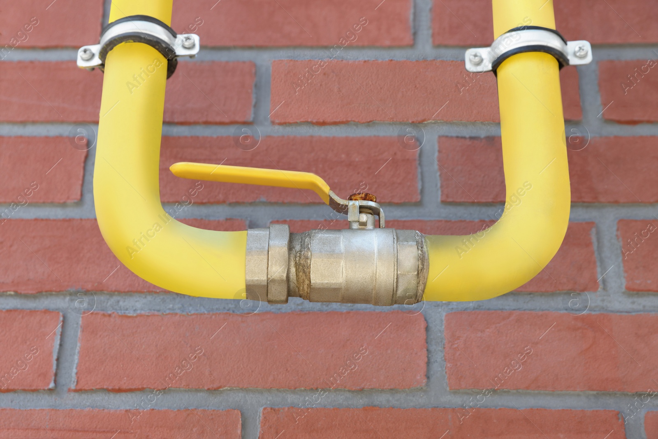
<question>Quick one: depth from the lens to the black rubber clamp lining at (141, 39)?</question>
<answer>44.4 cm.</answer>
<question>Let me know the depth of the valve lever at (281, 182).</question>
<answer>43.0 cm.</answer>
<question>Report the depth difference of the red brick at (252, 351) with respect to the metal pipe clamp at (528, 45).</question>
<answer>7.9 cm.</answer>
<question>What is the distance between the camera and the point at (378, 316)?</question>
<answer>53.2 cm.</answer>
